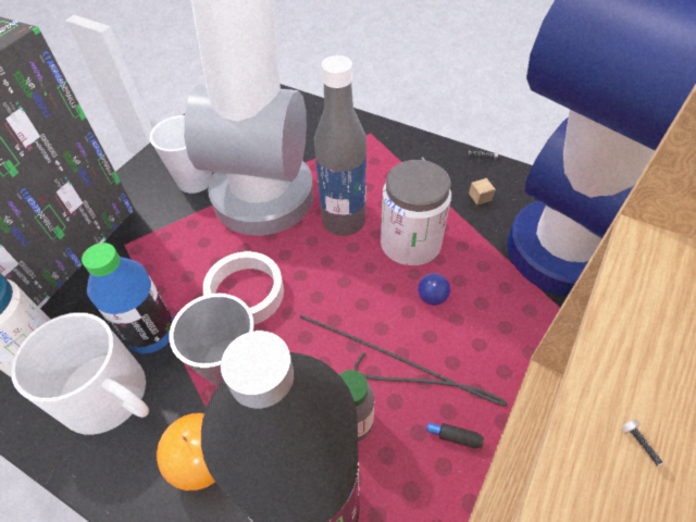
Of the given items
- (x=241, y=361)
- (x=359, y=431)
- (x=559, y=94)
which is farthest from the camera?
(x=359, y=431)

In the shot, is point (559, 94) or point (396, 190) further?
point (396, 190)

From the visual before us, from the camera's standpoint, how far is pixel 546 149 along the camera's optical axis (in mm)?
516

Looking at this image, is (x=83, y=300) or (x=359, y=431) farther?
(x=83, y=300)

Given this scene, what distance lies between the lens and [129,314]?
1.656 feet

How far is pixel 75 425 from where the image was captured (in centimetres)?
49.4

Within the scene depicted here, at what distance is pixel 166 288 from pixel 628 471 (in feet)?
1.718

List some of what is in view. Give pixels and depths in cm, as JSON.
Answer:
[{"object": "ball", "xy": [434, 289], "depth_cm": 56.9}, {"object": "bottle", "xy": [340, 152], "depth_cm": 55.2}]

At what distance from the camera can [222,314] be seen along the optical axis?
54.0 cm

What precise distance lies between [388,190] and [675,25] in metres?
0.302

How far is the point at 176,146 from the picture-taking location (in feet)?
2.337

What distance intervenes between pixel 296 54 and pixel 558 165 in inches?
87.30

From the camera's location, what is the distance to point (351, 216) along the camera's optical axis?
63.8 centimetres

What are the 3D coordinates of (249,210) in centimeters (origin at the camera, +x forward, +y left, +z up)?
(64.9, 12.7, 6.5)

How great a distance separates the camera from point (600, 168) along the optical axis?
1.456 feet

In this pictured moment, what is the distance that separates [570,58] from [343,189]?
300mm

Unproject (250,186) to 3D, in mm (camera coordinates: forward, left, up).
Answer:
(633, 123, 94)

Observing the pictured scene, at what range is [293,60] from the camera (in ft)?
8.017
